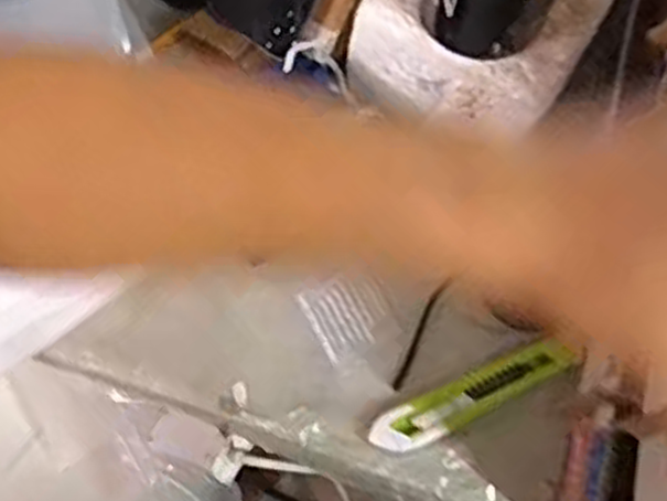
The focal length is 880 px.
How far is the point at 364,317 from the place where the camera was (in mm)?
634

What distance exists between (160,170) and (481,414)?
36.8cm

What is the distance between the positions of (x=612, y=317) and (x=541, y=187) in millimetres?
43

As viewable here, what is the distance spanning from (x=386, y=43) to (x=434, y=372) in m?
0.23

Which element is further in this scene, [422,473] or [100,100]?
[422,473]

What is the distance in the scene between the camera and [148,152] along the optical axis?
0.29 m

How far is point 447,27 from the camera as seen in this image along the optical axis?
56.2cm

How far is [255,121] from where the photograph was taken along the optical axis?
290 mm

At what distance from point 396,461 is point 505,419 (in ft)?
0.26

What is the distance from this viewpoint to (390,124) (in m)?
0.28

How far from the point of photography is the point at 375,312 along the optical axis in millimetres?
636

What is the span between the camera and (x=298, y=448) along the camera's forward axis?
1.975ft

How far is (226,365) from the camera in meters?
0.62

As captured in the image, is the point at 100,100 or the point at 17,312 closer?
the point at 100,100

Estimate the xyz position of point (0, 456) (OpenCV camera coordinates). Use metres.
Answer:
(-0.334, 0.206, 0.856)

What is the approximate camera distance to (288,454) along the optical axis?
23.95 inches

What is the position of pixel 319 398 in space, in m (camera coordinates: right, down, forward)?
(-0.011, 0.102, 0.612)

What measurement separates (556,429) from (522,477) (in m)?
0.04

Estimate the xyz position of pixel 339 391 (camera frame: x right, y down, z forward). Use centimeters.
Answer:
(0.2, 9.6, 61.2)

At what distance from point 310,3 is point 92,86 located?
360 mm
